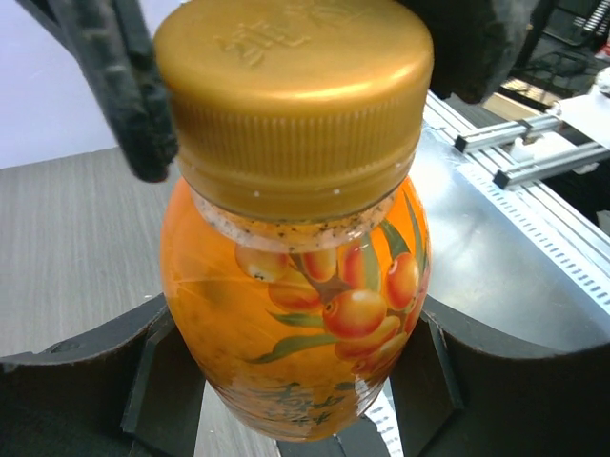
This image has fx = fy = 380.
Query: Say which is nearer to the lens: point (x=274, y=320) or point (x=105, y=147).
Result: Point (x=274, y=320)
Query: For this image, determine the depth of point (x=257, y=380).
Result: 8.3 cm
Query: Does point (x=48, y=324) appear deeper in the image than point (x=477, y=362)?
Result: Yes
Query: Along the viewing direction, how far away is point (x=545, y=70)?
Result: 244.7 cm
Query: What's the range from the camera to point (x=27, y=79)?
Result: 59.6 cm
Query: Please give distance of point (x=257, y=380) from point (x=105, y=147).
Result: 77.1 cm
